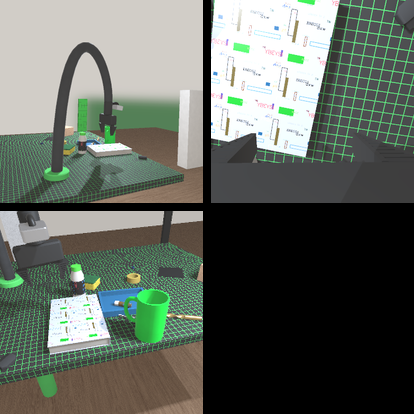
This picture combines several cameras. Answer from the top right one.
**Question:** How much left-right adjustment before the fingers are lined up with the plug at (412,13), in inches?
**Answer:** Right 5.1 in.

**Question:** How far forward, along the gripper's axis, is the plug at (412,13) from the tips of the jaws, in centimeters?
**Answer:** Roughly 9.5 cm.

